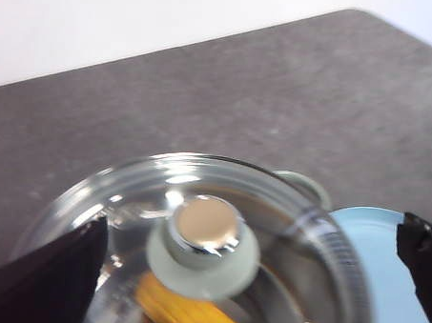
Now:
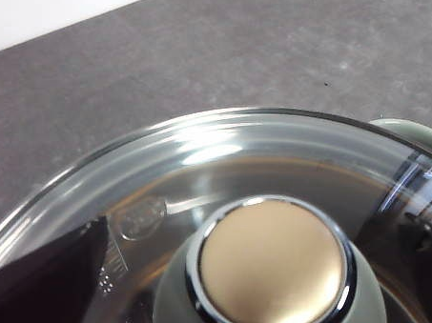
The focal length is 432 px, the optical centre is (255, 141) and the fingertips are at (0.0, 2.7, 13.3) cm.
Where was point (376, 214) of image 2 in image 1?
[280, 232]
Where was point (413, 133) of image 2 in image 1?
[298, 180]
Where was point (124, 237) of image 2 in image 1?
[115, 227]
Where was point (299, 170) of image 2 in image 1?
[234, 197]
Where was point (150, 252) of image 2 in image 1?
[128, 243]
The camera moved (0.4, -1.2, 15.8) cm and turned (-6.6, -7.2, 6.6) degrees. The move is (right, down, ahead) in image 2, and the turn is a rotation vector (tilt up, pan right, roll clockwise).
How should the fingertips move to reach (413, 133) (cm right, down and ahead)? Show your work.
Match in image 1: (298, 180)
Lens distortion: small
Corrected for the turn = (298, 180) rotated by (6.6, 7.2, -6.6) degrees = (355, 122)
Shift in x = 355 − 413 = -58 px
Pixels from centre = 355 − 255 = 100 px
Depth = (focal length × move right − pixels from centre × move ahead) / shift = (432 × 0.4 − 100 × 15.8) / (-58) = (172.8 − 1580) / (-58) = -1407.2 / (-58) = 24.3 cm
Right of the camera = (x − centre x) × depth / focal length = (413 − 255) × 24.3 / 432 = 8.9 cm
Down from the camera = (y − centre y) × depth / focal length = (133 − 141) × 24.3 / 432 = -0.5 cm
From the fingertips = (right, down, depth) − fingertips = (8.9, -0.5, 24.3) − (0.0, 2.7, 13.3) = (8.9, -3.2, 11.0) cm
Is that point where the fingertips would close? no
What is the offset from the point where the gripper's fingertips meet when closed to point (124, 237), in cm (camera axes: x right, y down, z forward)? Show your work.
Match in image 1: (115, 227)
Lens distortion: small
Corrected for the turn = (115, 227) rotated by (6.6, 7.2, -6.6) degrees = (182, 186)
Shift in x = 182 − 124 = 58 px
Pixels from centre = 182 − 255 = -73 px
Depth = (focal length × move right − pixels from centre × move ahead) / shift = (432 × 0.4 − (-73) × 15.8) / 58 = (172.8 − (-1153.4)) / 58 = 1326.2 / 58 = 22.9 cm
Right of the camera = (x − centre x) × depth / focal length = (124 − 255) × 22.9 / 432 = -6.9 cm
Down from the camera = (y − centre y) × depth / focal length = (237 − 141) × 22.9 / 432 = 5.1 cm
From the fingertips = (right, down, depth) − fingertips = (-6.9, 5.1, 22.9) − (0.0, 2.7, 13.3) = (-6.9, 2.4, 9.6) cm
Is that point where the fingertips would close? no
